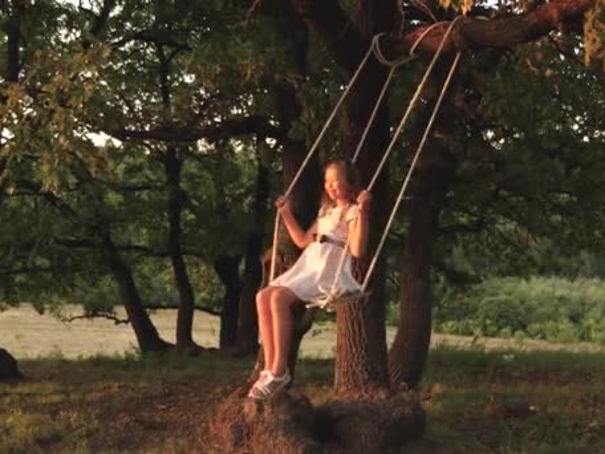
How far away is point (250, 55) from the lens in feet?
30.9

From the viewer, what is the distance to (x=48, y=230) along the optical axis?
50.1 ft

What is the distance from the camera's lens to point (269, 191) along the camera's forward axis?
52.9ft

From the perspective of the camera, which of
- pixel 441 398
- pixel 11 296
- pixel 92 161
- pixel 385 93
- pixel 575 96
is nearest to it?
pixel 92 161

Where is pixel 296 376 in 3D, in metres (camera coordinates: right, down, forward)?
(-0.08, 1.91, 12.94)

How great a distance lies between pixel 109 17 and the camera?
1269cm

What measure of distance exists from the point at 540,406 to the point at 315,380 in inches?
137

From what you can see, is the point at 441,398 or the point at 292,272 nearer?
the point at 292,272

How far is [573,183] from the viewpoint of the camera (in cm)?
1310

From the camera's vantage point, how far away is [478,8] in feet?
36.0

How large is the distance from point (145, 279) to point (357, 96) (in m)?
11.9

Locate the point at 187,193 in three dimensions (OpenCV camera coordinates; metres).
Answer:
(-1.89, -0.56, 16.52)

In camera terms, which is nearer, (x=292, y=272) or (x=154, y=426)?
(x=292, y=272)

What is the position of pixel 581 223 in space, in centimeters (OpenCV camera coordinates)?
(406, -5, 1483)

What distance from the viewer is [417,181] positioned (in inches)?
477

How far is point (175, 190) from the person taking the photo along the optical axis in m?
16.1

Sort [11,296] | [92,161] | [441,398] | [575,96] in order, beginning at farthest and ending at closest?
[11,296]
[575,96]
[441,398]
[92,161]

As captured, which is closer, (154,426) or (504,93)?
(154,426)

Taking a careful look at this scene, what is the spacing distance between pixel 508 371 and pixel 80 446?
7444 mm

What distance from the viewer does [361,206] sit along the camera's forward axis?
677 cm

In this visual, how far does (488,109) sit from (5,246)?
866 centimetres

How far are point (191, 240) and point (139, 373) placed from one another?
3.89 meters

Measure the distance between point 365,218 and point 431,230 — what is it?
18.3 ft
